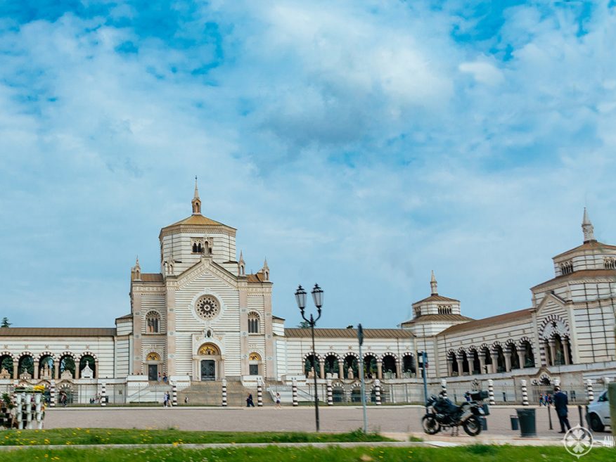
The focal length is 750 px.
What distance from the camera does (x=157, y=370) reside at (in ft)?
202

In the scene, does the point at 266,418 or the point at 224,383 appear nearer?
the point at 266,418

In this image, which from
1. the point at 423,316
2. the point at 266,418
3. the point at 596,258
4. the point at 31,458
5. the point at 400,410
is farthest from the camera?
the point at 423,316

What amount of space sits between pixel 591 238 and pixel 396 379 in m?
21.0

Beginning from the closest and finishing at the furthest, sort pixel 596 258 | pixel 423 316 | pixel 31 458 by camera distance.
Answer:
pixel 31 458 < pixel 596 258 < pixel 423 316

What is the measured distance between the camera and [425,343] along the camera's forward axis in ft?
239

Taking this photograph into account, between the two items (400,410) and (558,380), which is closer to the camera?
(400,410)

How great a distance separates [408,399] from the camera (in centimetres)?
5878

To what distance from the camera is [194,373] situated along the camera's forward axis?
2401 inches

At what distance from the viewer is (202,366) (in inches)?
2440

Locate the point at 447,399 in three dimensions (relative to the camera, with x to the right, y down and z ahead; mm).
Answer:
(3457, 4181, 18502)

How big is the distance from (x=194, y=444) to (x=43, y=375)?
50.8m

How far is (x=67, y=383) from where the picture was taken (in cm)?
5794

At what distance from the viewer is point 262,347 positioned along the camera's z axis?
6360cm

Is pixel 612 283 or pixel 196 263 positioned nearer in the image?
pixel 612 283

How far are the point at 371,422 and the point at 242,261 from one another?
41.9m

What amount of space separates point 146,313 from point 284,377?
1282 cm

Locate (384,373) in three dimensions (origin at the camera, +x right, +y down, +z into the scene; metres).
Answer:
(8.08, 15.13, 79.18)

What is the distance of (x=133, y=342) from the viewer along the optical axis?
203 feet

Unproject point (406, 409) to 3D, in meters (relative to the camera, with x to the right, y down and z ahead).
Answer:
(5.10, 9.29, 38.86)

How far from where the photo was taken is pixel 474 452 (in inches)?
518

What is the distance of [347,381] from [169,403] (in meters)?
20.8

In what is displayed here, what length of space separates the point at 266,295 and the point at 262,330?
3.14m
